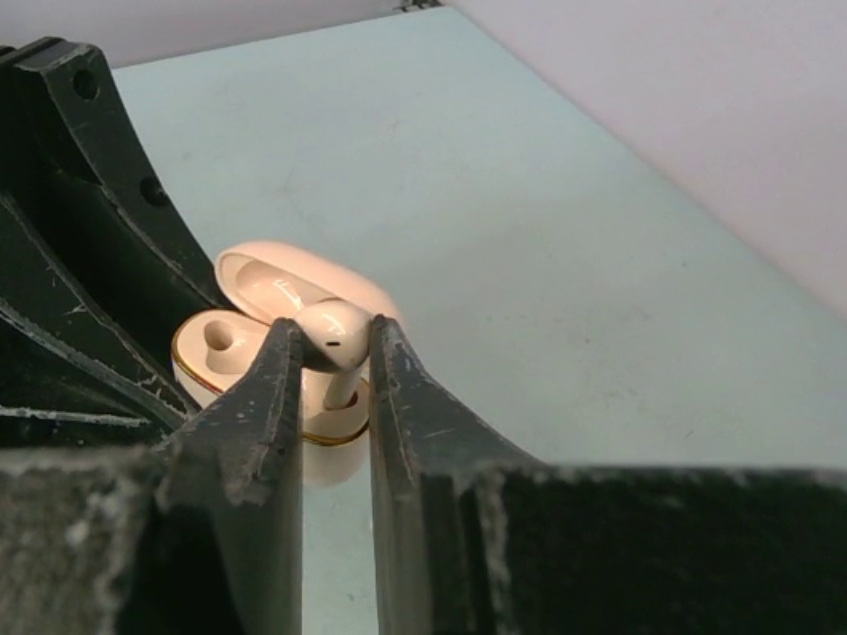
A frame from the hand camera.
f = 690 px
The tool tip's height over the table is 0.33m.
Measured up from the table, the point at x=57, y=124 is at 0.34m.
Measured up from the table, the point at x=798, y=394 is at 0.00m.
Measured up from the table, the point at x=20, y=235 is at 0.33m.
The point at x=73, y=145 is 0.33m above the table.
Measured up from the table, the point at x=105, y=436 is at 0.29m.
